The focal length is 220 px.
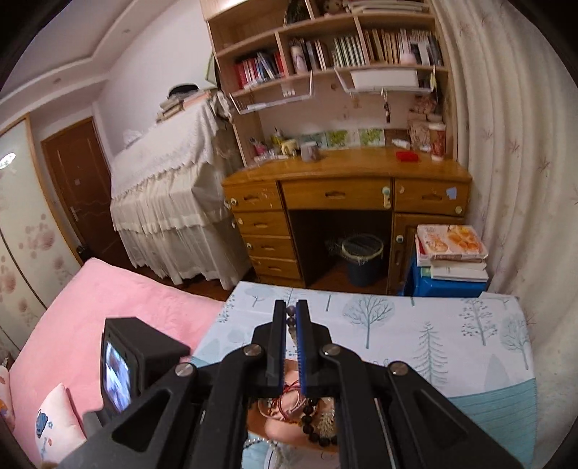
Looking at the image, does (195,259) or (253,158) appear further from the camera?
(195,259)

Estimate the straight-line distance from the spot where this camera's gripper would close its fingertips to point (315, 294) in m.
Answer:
0.332

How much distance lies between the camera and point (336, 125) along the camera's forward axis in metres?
1.181

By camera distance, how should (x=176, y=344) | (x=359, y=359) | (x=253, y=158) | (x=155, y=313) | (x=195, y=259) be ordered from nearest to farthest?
(x=359, y=359), (x=176, y=344), (x=155, y=313), (x=253, y=158), (x=195, y=259)

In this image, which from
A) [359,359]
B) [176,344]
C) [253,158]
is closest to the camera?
[359,359]

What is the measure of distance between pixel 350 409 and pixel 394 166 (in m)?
0.946

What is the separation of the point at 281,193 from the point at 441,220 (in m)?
0.735

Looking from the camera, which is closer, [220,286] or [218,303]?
[218,303]

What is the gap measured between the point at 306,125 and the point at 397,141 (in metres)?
0.573

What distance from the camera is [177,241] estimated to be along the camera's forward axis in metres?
1.401

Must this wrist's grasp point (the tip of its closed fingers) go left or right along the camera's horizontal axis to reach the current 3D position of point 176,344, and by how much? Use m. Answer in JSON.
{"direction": "left", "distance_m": 0.065}

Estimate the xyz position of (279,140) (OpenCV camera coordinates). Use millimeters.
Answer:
(-67, -684, 1279)

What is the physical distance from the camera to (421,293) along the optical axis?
0.640 metres

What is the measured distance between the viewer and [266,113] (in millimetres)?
1268

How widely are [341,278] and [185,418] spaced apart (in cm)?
132.8

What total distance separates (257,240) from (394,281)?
792 millimetres

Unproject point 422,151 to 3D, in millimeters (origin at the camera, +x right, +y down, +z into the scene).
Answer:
(698, -513, 932)

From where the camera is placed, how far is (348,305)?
406 millimetres

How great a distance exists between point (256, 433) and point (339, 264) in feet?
4.117

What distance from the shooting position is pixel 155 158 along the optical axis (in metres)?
1.236

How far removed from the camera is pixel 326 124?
1198mm

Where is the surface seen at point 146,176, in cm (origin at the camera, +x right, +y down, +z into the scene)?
(-103.8, -52.2, 129.5)

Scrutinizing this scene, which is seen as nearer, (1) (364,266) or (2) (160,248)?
(1) (364,266)

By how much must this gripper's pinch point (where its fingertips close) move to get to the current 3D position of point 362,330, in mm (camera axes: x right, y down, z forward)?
(126, 108, 226)

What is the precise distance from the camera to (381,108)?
100.8cm

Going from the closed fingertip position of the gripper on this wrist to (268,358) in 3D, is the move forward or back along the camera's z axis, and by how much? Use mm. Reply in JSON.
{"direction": "back", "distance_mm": 51}

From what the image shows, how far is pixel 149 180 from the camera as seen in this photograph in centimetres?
128.9
